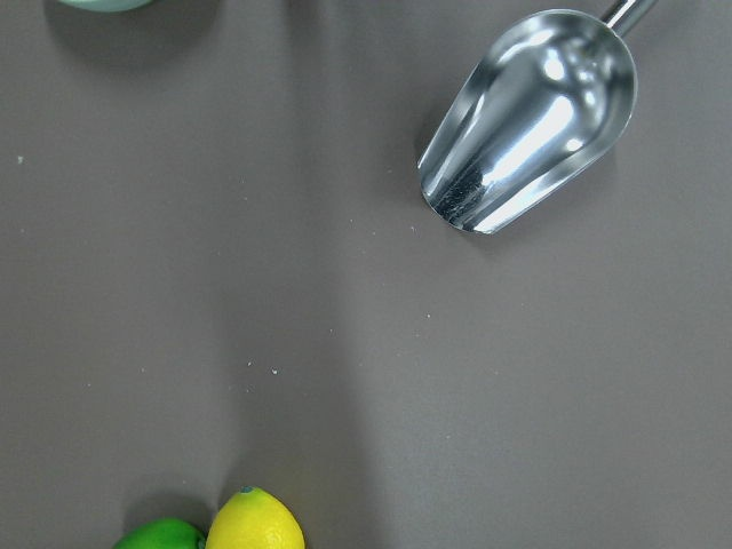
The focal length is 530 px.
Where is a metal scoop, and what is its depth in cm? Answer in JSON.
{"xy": [532, 114], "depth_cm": 34.3}
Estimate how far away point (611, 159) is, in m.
0.364
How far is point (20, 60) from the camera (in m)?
0.393
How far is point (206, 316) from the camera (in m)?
0.388
